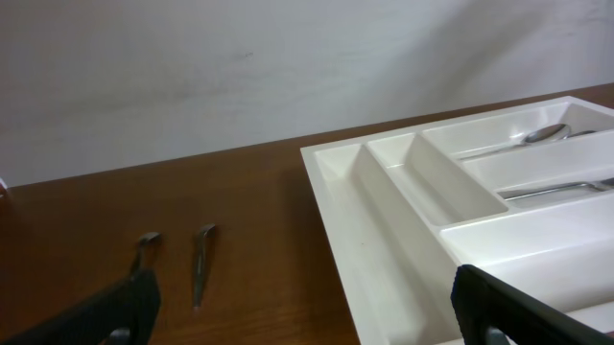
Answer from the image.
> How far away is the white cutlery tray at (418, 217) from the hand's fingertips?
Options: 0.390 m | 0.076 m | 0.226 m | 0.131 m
0.226 m
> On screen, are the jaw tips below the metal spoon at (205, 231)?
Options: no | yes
yes
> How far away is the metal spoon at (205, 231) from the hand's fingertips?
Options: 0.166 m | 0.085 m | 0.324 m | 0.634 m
0.324 m
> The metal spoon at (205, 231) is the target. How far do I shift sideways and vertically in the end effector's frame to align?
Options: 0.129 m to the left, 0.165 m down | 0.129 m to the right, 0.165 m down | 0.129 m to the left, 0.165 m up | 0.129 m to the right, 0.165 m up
0.129 m to the left, 0.165 m down
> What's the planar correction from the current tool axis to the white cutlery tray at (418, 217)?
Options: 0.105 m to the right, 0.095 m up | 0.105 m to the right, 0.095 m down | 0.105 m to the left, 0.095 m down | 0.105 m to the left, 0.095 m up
0.105 m to the right, 0.095 m down
